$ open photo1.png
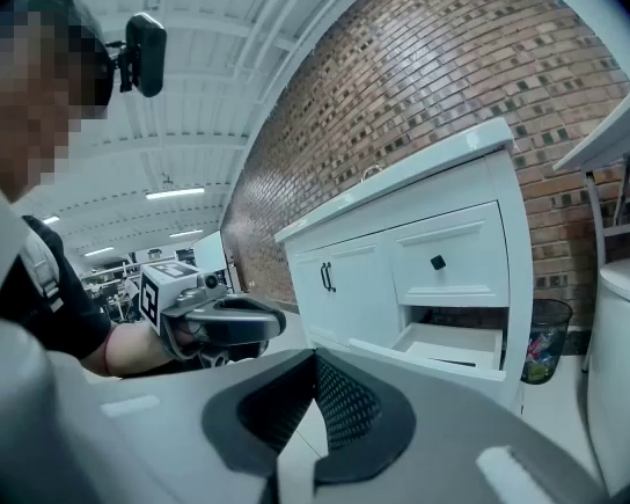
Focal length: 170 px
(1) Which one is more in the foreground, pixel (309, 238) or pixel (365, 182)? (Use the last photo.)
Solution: Pixel (365, 182)
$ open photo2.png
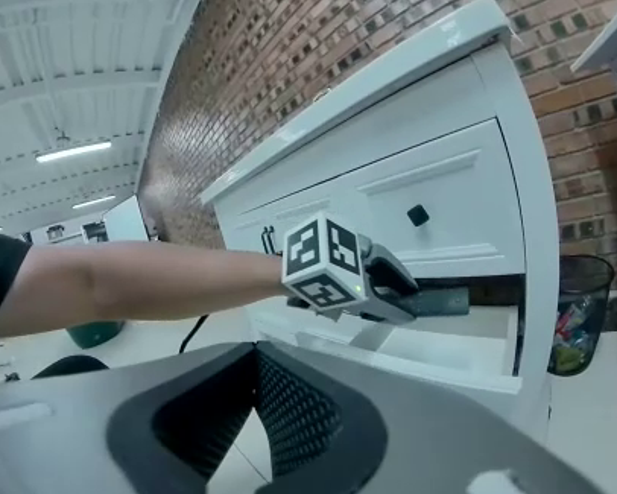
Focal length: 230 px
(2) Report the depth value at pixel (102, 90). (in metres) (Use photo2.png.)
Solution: 1.766 m
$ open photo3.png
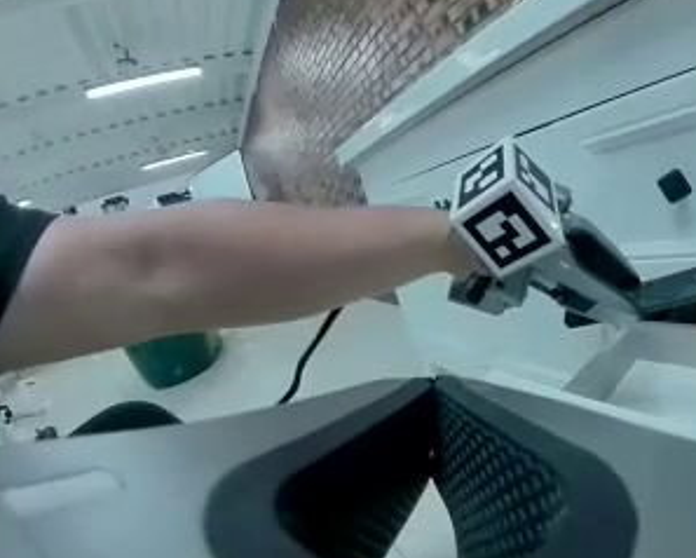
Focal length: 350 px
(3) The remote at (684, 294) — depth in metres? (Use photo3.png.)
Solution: 0.219 m
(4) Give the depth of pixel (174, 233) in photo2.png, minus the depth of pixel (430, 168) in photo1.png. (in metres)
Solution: 3.064 m
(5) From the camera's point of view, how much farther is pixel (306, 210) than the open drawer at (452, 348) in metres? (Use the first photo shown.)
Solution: 1.278 m
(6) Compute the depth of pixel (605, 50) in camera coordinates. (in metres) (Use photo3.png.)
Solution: 0.255 m
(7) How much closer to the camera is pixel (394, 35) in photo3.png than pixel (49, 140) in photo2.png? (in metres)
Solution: 0.635 m
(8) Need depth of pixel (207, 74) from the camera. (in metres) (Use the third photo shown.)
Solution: 3.832 m
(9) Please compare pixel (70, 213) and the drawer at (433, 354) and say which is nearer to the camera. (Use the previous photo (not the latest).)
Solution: The drawer at (433, 354)
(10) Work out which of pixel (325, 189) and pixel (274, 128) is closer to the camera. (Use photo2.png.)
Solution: Pixel (325, 189)
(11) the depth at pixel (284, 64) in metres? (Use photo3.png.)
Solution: 2.928 m
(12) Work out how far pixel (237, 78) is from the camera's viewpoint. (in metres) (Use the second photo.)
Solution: 1.244 m
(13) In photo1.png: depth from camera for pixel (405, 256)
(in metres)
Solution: 0.437 m
